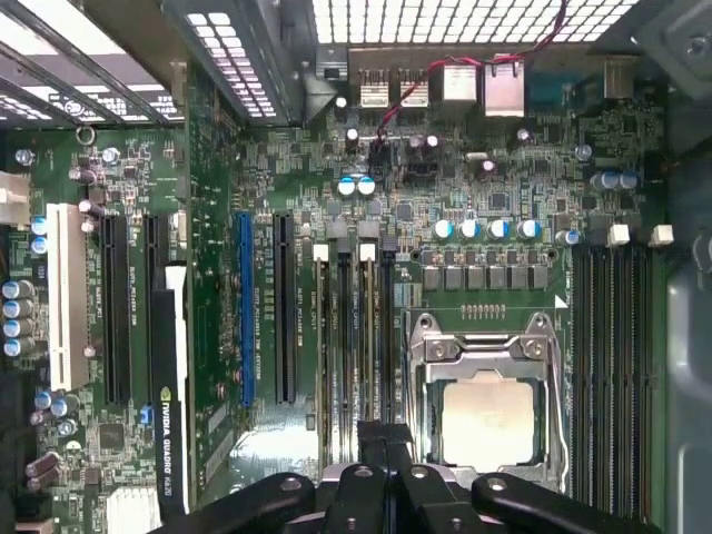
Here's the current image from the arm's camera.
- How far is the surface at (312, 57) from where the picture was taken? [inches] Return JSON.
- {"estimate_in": 7.2}
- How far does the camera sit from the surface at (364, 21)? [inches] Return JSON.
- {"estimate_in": 6.2}
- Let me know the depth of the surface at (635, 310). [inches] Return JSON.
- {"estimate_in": 8.4}
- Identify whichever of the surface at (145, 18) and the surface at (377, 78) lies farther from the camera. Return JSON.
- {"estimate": "surface at (377, 78)"}
